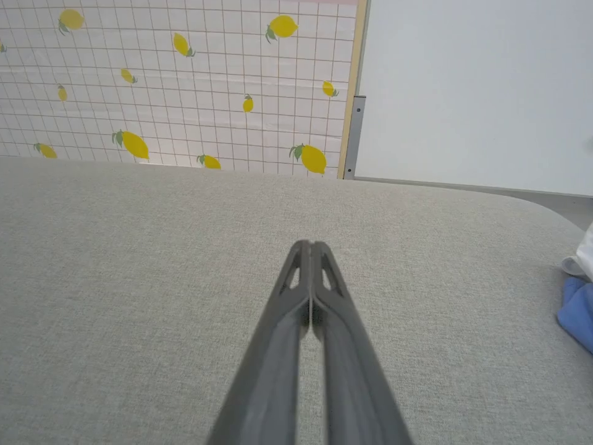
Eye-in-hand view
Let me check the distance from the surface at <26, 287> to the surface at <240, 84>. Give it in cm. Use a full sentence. distance from the surface at <26, 287> to the surface at <240, 84> is roughly 78.0 centimeters
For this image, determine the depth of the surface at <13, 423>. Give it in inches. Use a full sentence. The camera sees the surface at <13, 423> at a depth of 6.5 inches.
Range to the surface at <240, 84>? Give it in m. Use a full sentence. In camera coordinates, the surface at <240, 84> has a depth of 0.876 meters.
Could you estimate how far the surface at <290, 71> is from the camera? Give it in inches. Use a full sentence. The surface at <290, 71> lies at roughly 33.2 inches from the camera.
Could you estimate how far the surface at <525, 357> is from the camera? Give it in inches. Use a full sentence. From where the picture was taken, the surface at <525, 357> is about 8.6 inches away.
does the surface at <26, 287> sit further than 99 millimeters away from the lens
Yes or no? Yes.
